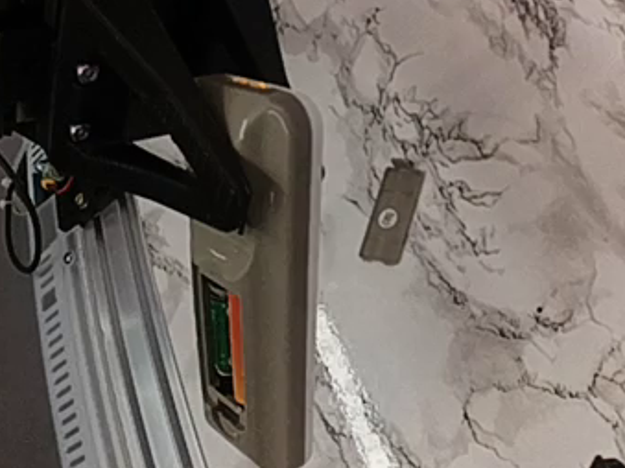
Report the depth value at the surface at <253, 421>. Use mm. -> roughly 200 mm
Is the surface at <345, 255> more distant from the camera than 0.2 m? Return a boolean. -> true
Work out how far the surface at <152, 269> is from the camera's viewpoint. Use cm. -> roughly 43 cm
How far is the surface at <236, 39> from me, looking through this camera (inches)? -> roughly 7 in
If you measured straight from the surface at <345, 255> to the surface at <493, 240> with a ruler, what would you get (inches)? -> roughly 3 in
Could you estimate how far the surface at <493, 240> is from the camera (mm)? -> roughly 316 mm
